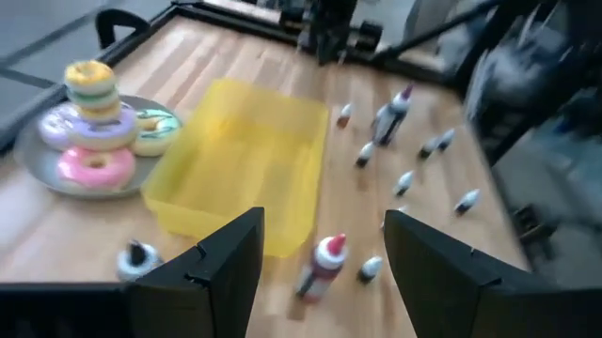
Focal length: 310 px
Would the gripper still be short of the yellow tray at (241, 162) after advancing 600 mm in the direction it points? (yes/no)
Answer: No.
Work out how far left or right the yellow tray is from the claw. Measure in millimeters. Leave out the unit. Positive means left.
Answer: 104
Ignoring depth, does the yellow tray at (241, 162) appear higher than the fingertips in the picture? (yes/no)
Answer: Yes.
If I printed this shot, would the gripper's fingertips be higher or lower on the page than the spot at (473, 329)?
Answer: Higher.
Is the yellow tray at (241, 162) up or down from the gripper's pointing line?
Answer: down
